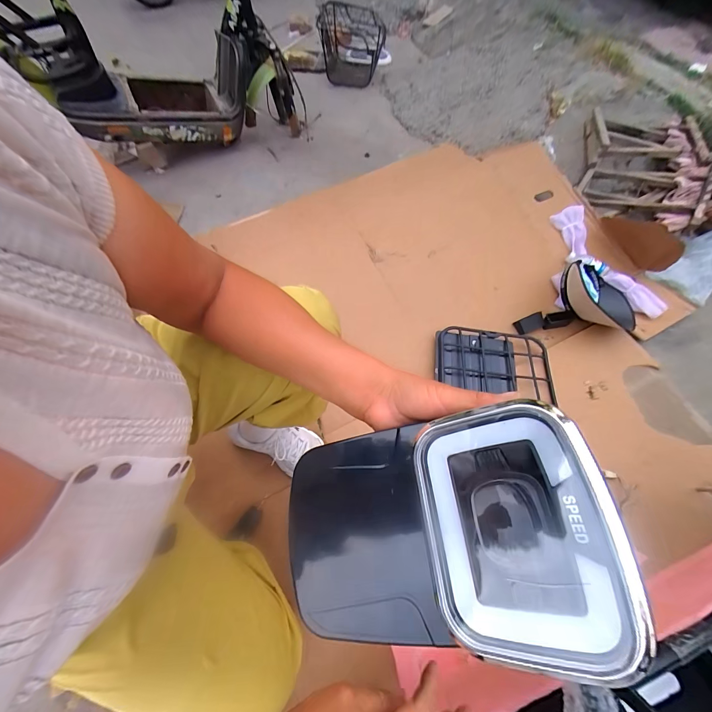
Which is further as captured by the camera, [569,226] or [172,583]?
[569,226]

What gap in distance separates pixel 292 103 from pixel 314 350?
4.544ft

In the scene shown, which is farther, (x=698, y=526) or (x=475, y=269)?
(x=475, y=269)

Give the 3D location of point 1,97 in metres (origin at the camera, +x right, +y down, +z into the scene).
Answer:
(-0.160, -0.117, 0.142)

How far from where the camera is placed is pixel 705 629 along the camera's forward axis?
34.5 cm

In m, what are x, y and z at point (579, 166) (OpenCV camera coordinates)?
(0.967, -0.819, 1.368)

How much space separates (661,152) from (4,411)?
1897 mm

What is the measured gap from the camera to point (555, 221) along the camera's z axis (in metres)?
1.11

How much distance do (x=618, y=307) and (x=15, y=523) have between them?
1.29 metres

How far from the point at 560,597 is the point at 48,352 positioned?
0.30 m

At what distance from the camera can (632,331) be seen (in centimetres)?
90.7

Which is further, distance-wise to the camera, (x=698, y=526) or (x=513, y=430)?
(x=698, y=526)

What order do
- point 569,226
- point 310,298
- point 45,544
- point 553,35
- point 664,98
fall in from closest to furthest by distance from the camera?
point 45,544 → point 310,298 → point 569,226 → point 664,98 → point 553,35

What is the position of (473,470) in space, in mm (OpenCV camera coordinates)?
(81, 79, 217)

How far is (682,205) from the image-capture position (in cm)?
107.3

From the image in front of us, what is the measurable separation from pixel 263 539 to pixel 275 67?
1.52 m

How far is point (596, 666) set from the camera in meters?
0.15

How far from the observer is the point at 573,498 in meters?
0.18

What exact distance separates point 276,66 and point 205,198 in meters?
0.54

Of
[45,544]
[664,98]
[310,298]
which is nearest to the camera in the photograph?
[45,544]

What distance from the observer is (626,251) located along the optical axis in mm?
1096

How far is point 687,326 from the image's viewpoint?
3.222 ft

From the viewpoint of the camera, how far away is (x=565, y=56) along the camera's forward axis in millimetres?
1575
